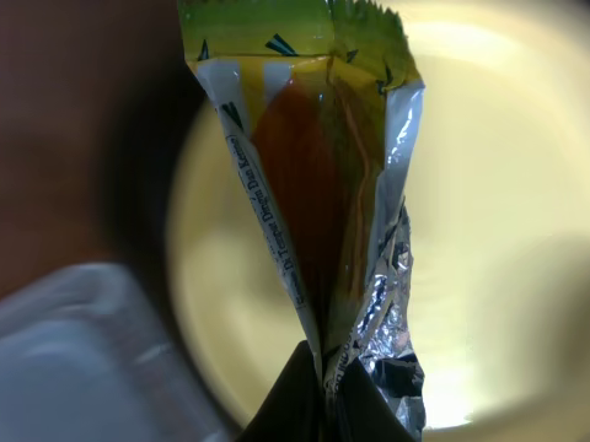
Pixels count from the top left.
<question>How far from the camera would you say the point at 202,248 is, in centimetres? Return JSON.</question>
<answer>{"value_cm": 15.8}</answer>
<question>Can you tell how far the point at 492,120 is from the camera, in centimetres? Return JSON.</question>
<answer>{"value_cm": 15.9}</answer>
<question>From the camera, how far is the point at 552,76, in centimetres? Return JSON.</question>
<answer>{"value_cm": 14.8}</answer>
<question>How far apart, point to point, are the point at 418,238 and the point at 182,405, in centimetres? Return JSON.</question>
<answer>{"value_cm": 12.5}</answer>
<question>Depth reading at the point at 182,405, in centimetres? Return JSON.</question>
<answer>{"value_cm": 17.6}</answer>
<question>What is the direct line distance between the point at 202,248 and the point at 492,120, in centimetres? Return JSON.</question>
<answer>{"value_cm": 12.8}</answer>
